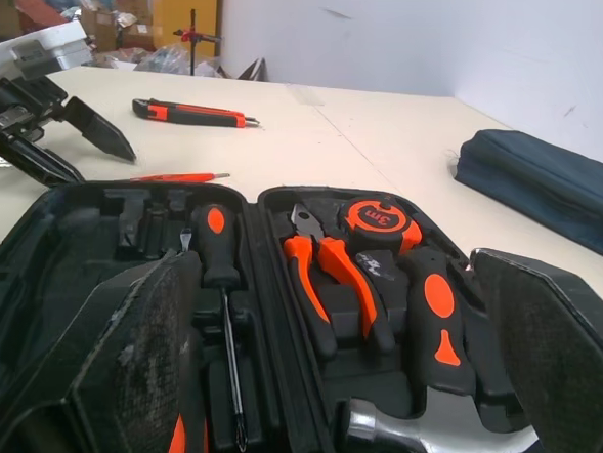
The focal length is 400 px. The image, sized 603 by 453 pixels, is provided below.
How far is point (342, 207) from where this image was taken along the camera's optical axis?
34.1 centimetres

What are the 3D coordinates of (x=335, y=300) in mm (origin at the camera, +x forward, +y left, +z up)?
(247, -20, -45)

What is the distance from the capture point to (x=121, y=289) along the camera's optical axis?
2.79 inches

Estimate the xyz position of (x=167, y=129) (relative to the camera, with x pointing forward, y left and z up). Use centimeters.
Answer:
(48.6, 16.1, 11.6)

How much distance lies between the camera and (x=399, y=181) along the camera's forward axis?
468mm

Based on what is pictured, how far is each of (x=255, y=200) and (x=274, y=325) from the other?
178 mm

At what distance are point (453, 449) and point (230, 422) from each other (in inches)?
3.91

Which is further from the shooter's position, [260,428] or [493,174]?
[493,174]

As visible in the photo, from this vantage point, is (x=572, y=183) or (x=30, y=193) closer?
(x=30, y=193)

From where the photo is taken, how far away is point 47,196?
0.912ft

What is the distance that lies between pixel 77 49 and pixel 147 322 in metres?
0.307

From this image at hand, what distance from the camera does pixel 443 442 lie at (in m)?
0.179

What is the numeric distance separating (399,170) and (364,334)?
30.4 cm

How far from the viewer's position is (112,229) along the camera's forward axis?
290 millimetres

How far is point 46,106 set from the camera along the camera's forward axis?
326 millimetres

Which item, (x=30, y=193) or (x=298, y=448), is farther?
(x=30, y=193)

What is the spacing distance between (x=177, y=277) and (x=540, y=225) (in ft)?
1.474

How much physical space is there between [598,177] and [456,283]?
30.9 centimetres

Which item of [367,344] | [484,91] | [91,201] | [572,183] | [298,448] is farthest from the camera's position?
[484,91]

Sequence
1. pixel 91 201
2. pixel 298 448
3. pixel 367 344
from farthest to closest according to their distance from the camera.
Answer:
1. pixel 91 201
2. pixel 367 344
3. pixel 298 448

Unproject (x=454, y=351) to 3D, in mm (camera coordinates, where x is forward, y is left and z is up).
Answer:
(218, -83, -68)

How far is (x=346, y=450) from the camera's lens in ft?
0.583

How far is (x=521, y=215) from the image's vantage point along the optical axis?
0.447m
